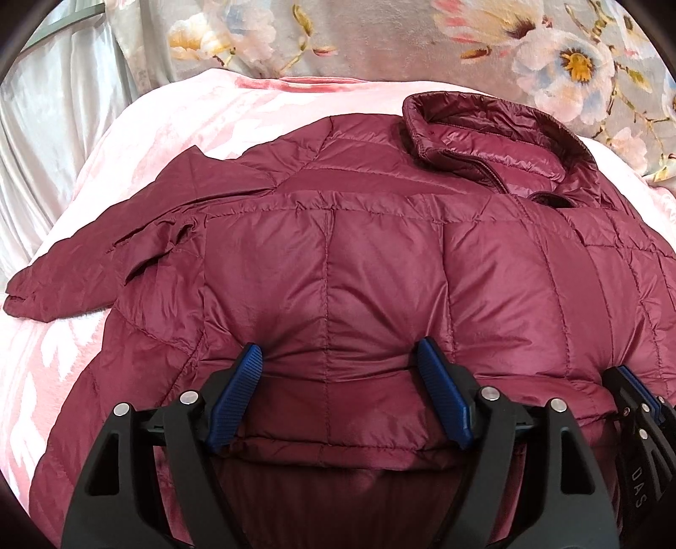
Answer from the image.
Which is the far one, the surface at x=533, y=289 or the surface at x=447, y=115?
surface at x=447, y=115

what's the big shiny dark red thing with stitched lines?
a quilted puffer jacket

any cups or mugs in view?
no, none visible

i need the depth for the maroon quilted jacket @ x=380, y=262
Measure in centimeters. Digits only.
12.1

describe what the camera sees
A maroon quilted jacket is laid out on pink and white bedding, with floral fabric behind it and black gripper fingers with blue pads in the foreground.

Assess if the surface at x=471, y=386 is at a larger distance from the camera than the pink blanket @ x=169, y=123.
no

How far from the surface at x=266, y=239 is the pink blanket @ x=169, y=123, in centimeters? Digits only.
37.3

